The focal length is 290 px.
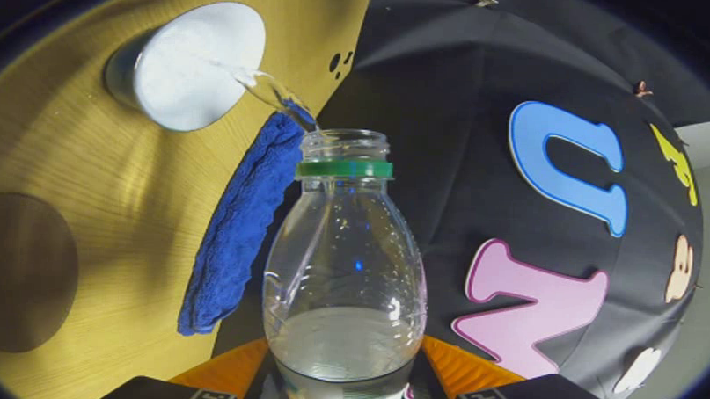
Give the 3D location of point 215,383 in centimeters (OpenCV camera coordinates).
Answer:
(-5.4, 7.8, 7.4)

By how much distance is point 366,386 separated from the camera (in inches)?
3.39

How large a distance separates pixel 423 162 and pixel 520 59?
0.304 meters

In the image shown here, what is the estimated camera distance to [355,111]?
49.2cm

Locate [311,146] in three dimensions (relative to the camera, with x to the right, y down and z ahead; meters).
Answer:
(-0.015, -0.022, 0.099)

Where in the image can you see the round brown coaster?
(8, 271)

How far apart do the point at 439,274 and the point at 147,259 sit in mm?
404

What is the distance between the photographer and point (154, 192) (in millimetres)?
159

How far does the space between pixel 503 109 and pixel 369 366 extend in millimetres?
495

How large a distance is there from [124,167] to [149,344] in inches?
8.12

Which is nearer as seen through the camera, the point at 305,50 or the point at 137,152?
the point at 137,152

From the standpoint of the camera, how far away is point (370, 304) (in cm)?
8.7

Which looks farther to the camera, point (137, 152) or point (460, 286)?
point (460, 286)

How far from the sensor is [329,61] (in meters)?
0.388

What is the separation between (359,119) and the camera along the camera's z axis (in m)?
0.494

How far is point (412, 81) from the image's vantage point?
1.458 ft

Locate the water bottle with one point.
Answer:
(344, 288)

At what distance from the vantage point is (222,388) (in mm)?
72

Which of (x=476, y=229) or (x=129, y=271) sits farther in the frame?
(x=476, y=229)
